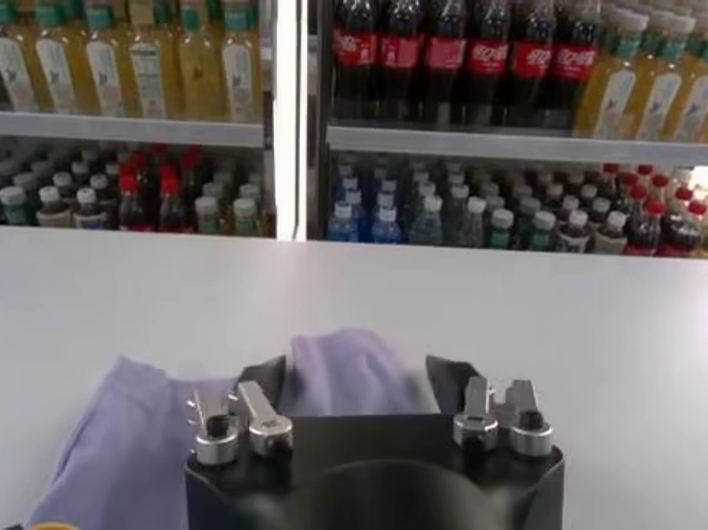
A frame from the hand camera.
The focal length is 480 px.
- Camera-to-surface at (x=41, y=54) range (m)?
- Depth: 0.745 m.
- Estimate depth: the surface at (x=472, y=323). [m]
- 0.268 m, roughly.
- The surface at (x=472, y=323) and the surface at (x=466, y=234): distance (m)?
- They're about 0.648 m apart.
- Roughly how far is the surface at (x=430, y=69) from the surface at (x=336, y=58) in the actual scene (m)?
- approx 0.152 m
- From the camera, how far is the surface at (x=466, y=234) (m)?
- Depth: 0.893 m.
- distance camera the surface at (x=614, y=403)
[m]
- Looks like 0.226 m.
